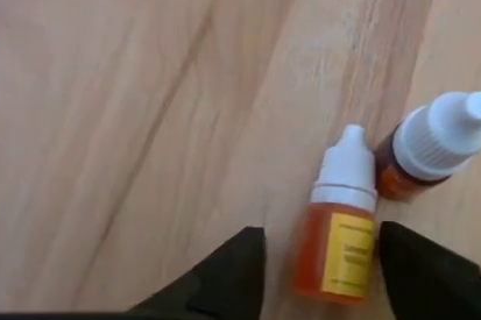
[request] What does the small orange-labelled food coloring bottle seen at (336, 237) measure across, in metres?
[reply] 0.017 m
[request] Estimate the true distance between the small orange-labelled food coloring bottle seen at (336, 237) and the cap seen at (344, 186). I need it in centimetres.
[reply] 1.4 cm
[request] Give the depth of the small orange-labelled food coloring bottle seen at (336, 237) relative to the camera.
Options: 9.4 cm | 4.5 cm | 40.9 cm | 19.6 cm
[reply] 9.4 cm
